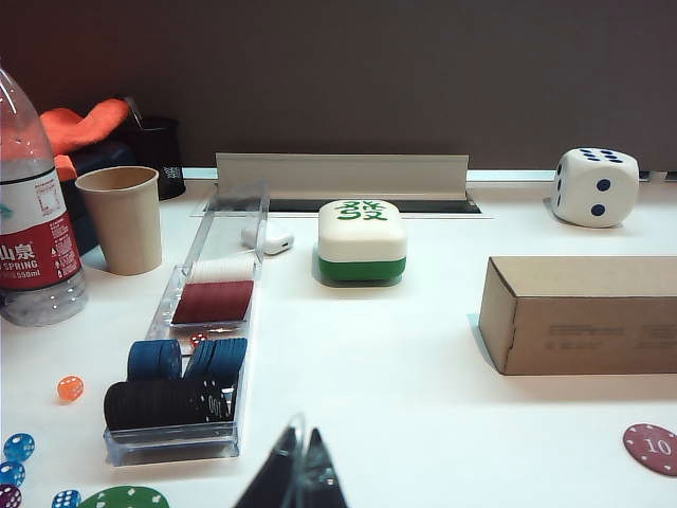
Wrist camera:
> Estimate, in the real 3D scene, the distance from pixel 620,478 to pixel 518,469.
Close to 2.3 inches.
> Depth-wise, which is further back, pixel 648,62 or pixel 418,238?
It's pixel 648,62.
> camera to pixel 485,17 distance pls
It's roughly 25.5 inches from the lens.
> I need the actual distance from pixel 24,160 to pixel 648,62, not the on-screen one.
They're about 30.0 inches apart.
